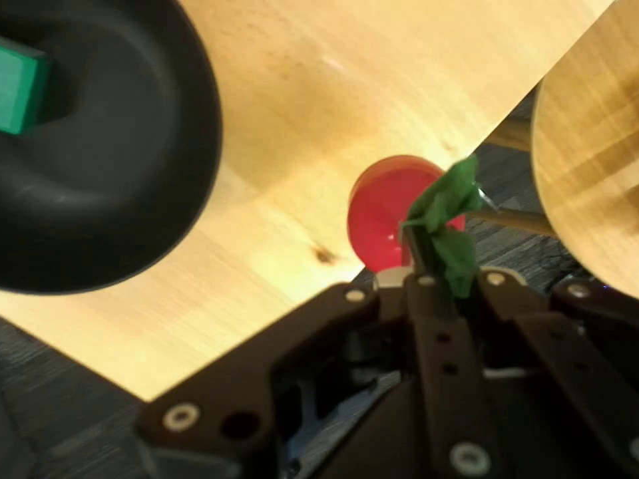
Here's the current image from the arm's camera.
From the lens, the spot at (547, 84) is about thirty-nine centimetres away.
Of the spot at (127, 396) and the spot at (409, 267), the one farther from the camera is the spot at (127, 396).
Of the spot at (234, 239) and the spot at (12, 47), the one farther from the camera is the spot at (234, 239).
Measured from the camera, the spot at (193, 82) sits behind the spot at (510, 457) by nineteen centimetres.
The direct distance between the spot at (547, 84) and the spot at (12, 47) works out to thirty-seven centimetres.
